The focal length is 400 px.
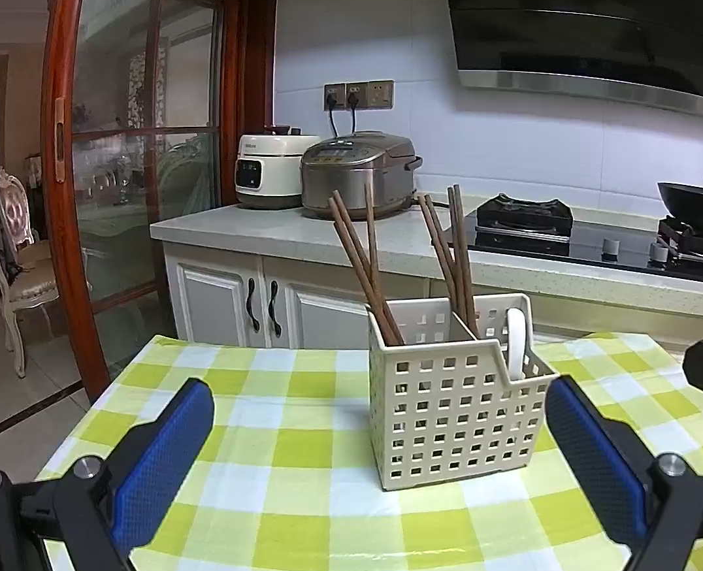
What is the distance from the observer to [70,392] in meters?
1.578

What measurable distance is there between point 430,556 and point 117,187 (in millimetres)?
1232

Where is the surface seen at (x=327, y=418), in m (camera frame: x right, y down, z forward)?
(-0.027, 0.145, 0.424)

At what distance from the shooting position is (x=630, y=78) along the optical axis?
2.514 feet

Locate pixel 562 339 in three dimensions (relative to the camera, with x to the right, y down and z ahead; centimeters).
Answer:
(36.8, 9.8, 63.5)

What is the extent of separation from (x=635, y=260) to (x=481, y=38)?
27.44 inches

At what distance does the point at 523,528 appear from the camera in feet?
0.865

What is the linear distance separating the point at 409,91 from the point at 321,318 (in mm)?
804

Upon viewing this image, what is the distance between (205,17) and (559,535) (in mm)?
1669

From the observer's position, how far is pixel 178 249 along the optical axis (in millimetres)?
1033

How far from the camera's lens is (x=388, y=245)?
2.490ft

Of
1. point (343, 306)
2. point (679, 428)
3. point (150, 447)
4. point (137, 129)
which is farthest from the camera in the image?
point (137, 129)

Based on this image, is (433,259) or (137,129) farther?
(137,129)

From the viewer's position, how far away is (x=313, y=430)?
1.324 feet

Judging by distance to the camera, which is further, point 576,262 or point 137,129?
point 137,129

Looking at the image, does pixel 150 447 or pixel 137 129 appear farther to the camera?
pixel 137 129

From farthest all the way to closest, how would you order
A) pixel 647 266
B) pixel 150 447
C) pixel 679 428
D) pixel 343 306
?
pixel 343 306, pixel 647 266, pixel 679 428, pixel 150 447

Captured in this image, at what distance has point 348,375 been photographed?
50.3 cm

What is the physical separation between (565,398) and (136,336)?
138.2cm

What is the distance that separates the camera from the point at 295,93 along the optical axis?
4.500ft

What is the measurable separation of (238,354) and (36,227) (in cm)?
372.7

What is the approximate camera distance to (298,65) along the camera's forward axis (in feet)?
4.366

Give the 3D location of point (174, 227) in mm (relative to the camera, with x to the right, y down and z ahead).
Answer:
(-476, -150, 1002)
